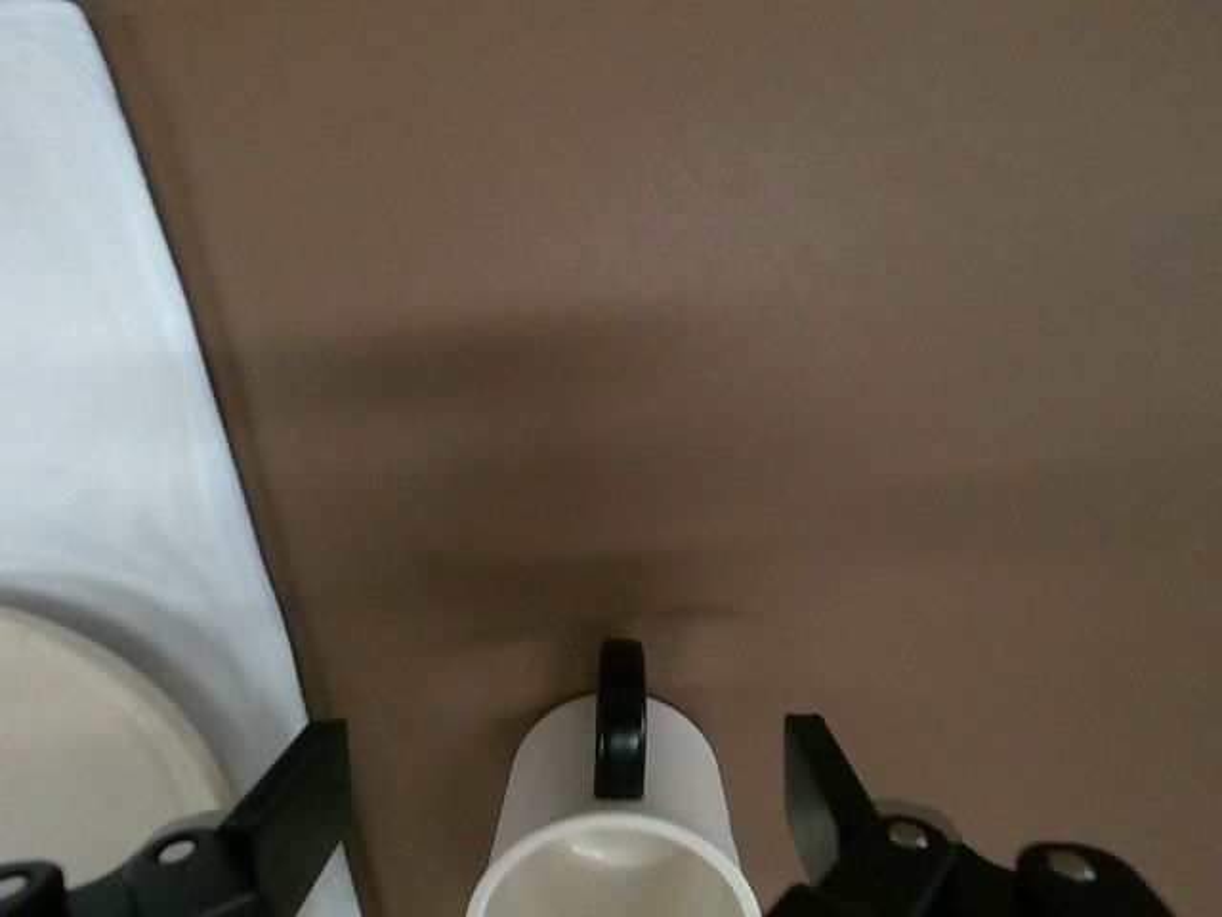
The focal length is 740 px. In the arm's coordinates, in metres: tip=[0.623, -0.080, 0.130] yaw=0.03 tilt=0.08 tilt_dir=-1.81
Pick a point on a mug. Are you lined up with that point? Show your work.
Mug: at (575, 826)
Where the gripper would land: (593, 542)
Gap right in the image ≈ -0.002 m
Gap up in the image ≈ -0.063 m
Image right, in the arm's axes = (cos(yaw), sin(yaw)) = (cos(0.03), sin(0.03)) = (1.000, 0.030)
Image up, in the arm's axes = (-sin(yaw), cos(yaw)) = (-0.030, 1.000)
Move = gap right * image right + gap up * image up = -0.002 * (1.000, 0.030) + (-0.063) * (-0.030, 1.000) = (0.000, -0.063) m
Goal = tip + move = (0.623, -0.080) + (0.000, -0.063) = (0.623, -0.143) m
Distance to move = sqrt(0.000^2 + (-0.063)^2) = 0.063 m
Lined up (within 0.02 m)? 0.063 >= 0.02, so no
